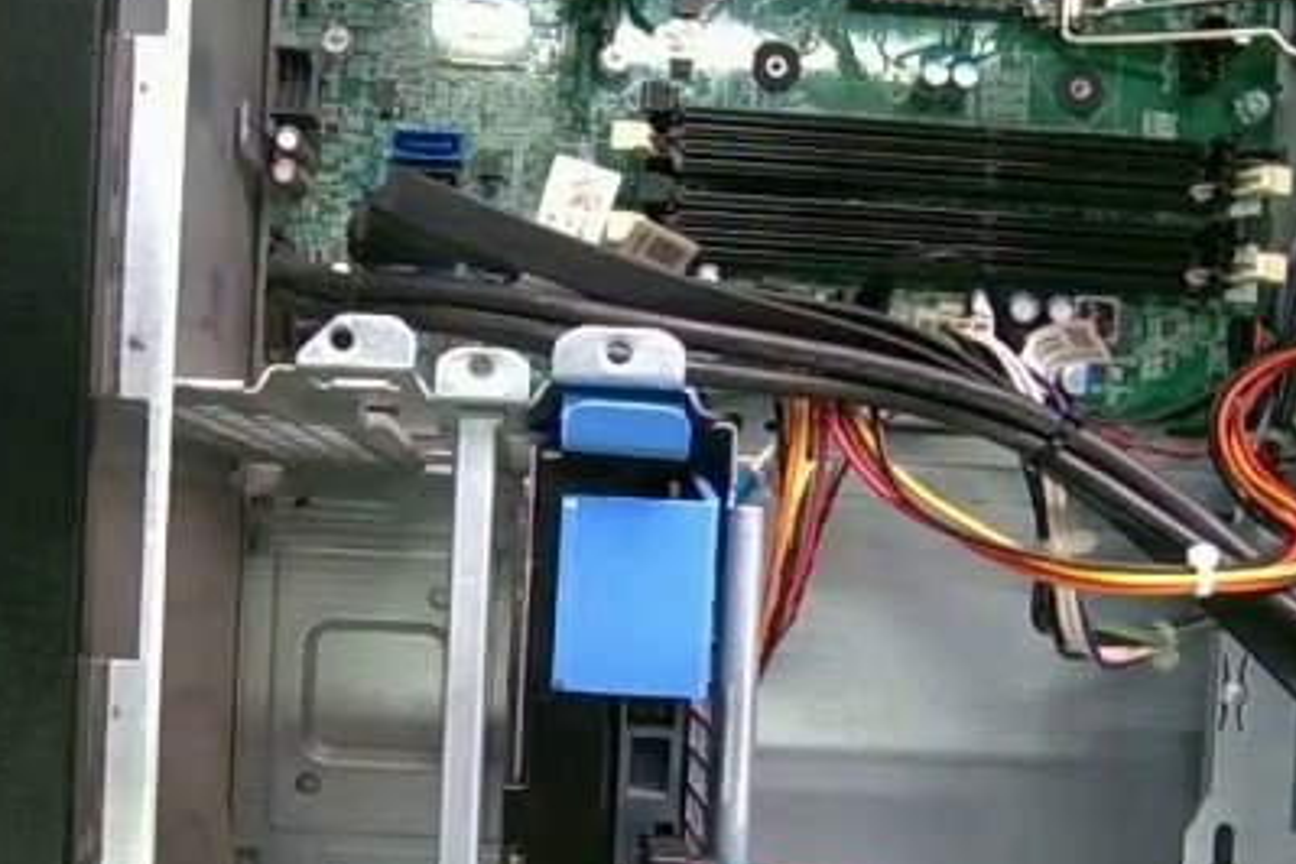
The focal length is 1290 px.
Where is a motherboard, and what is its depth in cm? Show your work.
Pixel: (745, 24)
Endpoints: (277, 69), (1276, 113)
Apparent size = √((1276 − 277)² + (113 − 69)²) = 1000 px
Actual size ≈ 24.1 cm
Depth = focal length × actual size ÷ apparent size = 1290 × 24.1 ÷ 1000 = 31.1 cm
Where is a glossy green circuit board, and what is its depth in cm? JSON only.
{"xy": [440, 21], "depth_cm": 30.4}
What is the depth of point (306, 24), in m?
0.302
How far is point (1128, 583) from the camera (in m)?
0.229
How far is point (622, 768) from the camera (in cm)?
17.3
